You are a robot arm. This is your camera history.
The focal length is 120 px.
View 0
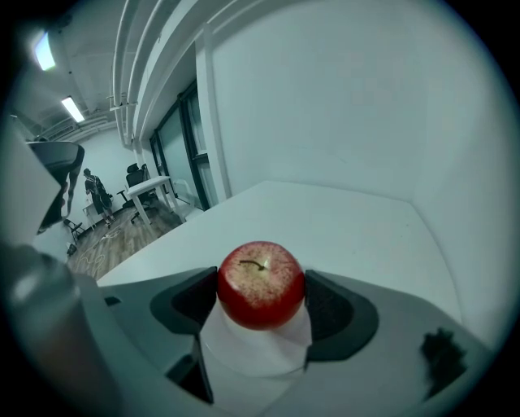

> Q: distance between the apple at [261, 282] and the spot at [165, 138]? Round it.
299 centimetres
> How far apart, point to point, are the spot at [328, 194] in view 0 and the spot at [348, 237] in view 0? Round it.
21 centimetres
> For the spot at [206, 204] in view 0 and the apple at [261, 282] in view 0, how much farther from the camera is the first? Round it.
168 centimetres
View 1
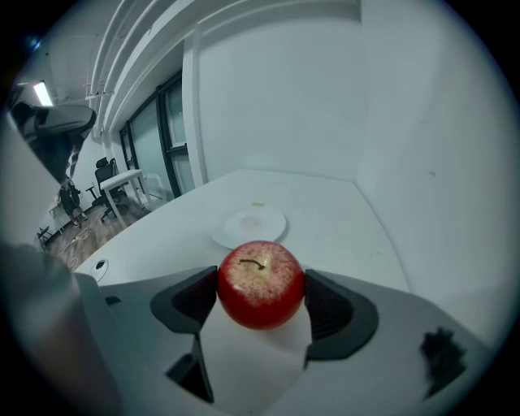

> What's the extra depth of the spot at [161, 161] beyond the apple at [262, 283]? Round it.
141 centimetres
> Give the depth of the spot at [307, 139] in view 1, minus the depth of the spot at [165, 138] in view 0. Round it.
-137 centimetres
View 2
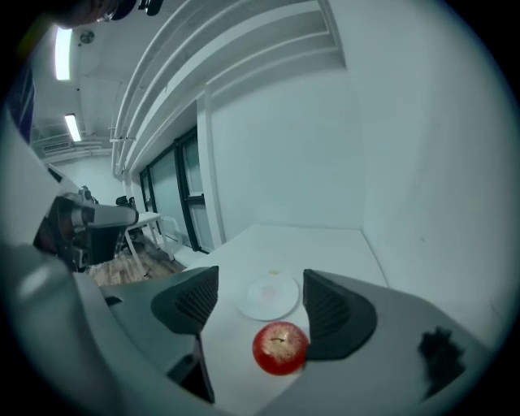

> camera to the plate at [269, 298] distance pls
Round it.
25 centimetres
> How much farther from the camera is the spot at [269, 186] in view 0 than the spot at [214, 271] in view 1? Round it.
43 centimetres
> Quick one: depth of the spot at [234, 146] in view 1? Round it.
65 centimetres
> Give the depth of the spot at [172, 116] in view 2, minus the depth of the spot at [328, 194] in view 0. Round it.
55 centimetres
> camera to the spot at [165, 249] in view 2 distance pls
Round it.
185 centimetres
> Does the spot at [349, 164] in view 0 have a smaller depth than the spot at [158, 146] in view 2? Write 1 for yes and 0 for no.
1
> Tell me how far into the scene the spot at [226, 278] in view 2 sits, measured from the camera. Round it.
33 centimetres
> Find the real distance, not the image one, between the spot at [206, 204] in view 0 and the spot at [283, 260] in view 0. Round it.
187 centimetres
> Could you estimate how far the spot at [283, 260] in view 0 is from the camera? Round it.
8 centimetres
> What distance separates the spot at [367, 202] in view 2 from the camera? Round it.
43 centimetres
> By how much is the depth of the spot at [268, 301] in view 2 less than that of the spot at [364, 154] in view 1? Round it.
13 centimetres
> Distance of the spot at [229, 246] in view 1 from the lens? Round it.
19 centimetres
